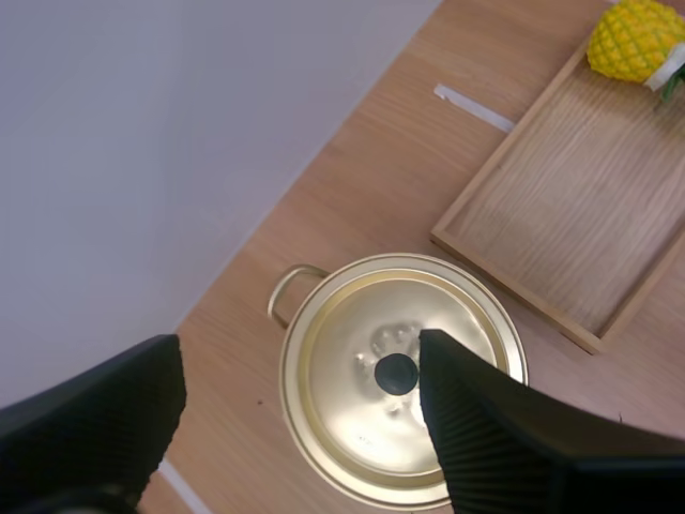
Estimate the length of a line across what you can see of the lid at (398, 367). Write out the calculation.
Actual size ≈ 17.0 cm
Endpoints: (326, 478), (462, 269)
Apparent size = √((462 − 326)² + (478 − 269)²) = 249 px
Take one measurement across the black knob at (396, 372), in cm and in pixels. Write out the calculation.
Actual size ≈ 2.5 cm
Endpoints: (396, 353), (396, 394)
Apparent size = 394 − 353 = 41 px
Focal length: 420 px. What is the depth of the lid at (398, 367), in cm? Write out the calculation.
Depth = focal length × actual size ÷ apparent size = 420 × 17.0 ÷ 249 = 28.7 cm
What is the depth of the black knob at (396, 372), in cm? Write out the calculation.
Depth = focal length × actual size ÷ apparent size = 420 × 2.5 ÷ 41 = 25.6 cm
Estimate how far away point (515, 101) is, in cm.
39.0
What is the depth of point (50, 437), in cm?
6.8
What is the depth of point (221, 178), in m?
0.333
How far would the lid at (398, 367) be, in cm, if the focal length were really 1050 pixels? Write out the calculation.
Depth = focal length × actual size ÷ apparent size = 1050 × 17.0 ÷ 249 = 71.7 cm
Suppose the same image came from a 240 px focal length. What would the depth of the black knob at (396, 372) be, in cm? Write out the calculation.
Depth = focal length × actual size ÷ apparent size = 240 × 2.5 ÷ 41 = 14.6 cm
